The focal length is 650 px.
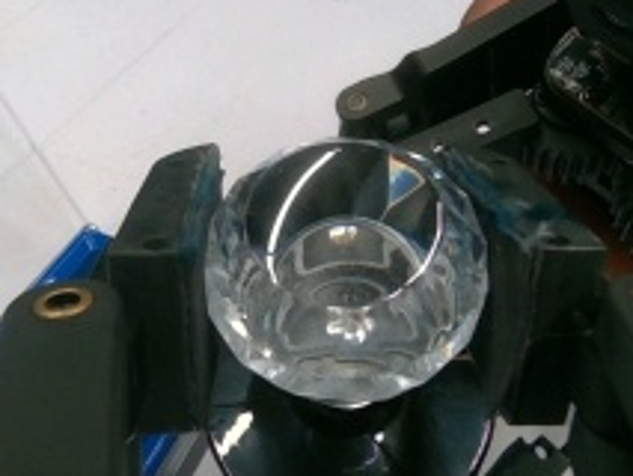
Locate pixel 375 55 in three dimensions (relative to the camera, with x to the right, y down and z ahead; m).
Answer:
(0.037, -0.116, 0.412)

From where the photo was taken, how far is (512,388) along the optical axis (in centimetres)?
8.8

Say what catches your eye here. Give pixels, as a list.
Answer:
- clear faceted crystal knob (346, 275)

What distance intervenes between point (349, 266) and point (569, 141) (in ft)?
0.25

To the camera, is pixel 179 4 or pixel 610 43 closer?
pixel 610 43

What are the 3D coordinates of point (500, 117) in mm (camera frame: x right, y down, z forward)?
(40, -26, 143)

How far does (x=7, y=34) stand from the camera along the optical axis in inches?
16.26

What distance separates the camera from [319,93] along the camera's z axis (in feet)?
1.25

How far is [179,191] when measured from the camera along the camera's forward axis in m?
0.09

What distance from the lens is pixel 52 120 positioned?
0.35m

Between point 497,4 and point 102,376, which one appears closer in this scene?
point 102,376

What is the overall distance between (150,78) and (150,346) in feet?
1.09

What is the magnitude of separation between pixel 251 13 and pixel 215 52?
0.187 ft

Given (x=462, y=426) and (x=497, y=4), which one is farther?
(x=497, y=4)

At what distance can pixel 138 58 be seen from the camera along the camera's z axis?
399 millimetres

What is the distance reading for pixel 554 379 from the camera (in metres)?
0.09

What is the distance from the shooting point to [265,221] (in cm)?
8.9

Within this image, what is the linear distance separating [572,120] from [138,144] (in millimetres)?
252
